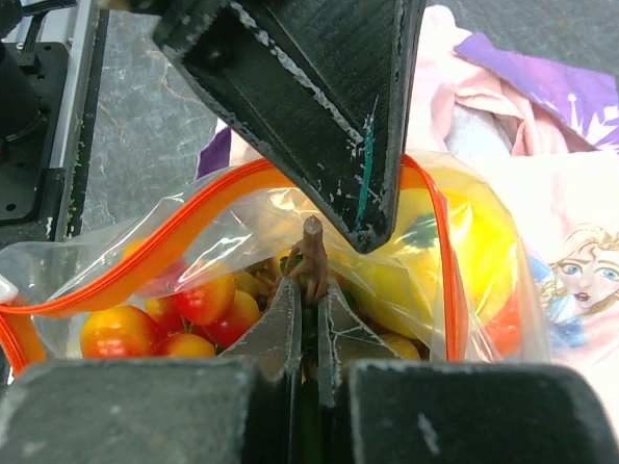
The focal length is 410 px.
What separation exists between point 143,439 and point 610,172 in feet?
1.246

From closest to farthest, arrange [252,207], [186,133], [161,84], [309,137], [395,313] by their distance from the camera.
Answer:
[309,137] → [395,313] → [252,207] → [186,133] → [161,84]

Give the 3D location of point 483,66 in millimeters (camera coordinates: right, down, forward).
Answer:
(158, -151, 366)

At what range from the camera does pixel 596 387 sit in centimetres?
24.6

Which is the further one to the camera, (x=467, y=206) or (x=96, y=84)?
(x=96, y=84)

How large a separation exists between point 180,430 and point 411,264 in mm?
145

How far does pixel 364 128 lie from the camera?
0.108 meters

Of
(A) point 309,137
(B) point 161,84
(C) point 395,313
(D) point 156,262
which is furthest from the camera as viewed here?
(B) point 161,84

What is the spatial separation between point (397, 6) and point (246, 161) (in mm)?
172

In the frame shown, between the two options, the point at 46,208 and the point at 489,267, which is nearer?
the point at 489,267

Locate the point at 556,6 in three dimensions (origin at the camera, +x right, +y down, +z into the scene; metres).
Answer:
(0.312, -0.285, 0.505)

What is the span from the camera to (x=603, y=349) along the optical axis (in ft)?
0.818

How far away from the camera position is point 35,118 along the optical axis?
0.337 meters

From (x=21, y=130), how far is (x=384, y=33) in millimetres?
341

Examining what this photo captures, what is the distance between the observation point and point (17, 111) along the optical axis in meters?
0.316

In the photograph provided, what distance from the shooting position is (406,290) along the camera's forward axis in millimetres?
165

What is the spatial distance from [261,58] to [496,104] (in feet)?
1.038

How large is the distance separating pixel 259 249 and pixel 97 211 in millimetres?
199

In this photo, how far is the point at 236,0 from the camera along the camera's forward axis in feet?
0.314

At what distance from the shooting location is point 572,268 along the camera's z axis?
28.8 cm

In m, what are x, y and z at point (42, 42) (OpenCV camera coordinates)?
(-0.259, -0.184, 0.396)

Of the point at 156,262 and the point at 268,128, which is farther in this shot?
the point at 156,262

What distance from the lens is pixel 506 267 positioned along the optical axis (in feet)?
0.574
